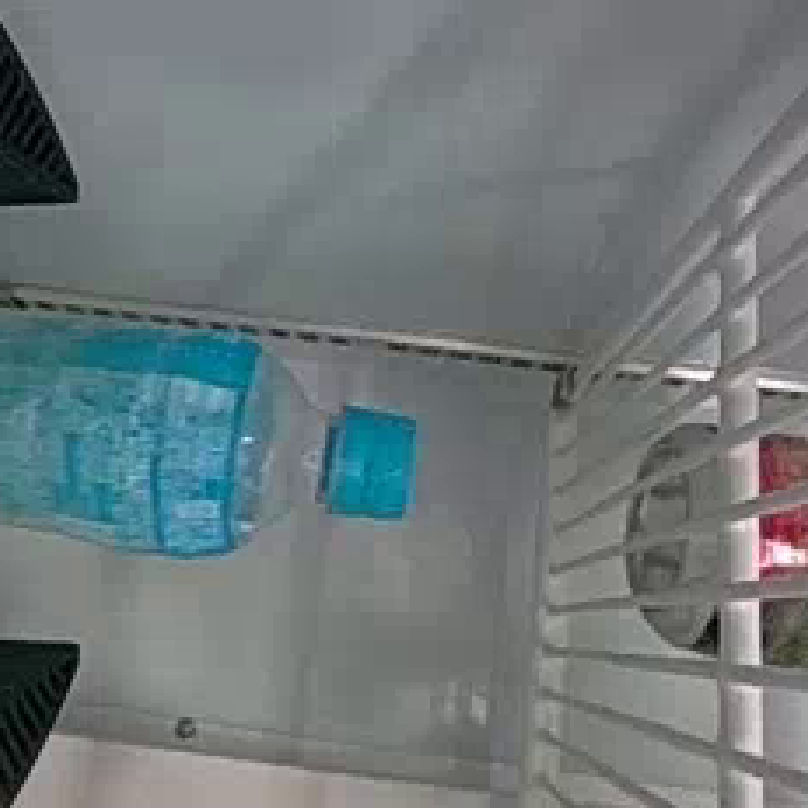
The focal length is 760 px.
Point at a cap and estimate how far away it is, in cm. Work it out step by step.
Pixel: (376, 463)
Edge pixels: (364, 514), (374, 410)
Size in pixels = √((374 − 364)² + (514 − 410)²) = 104 px
Actual size ≈ 2.8 cm
Depth = focal length × actual size ÷ size in pixels = 760 × 2.8 ÷ 104 = 20.5 cm
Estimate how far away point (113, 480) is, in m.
0.188
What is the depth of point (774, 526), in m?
0.190
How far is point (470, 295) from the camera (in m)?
0.300
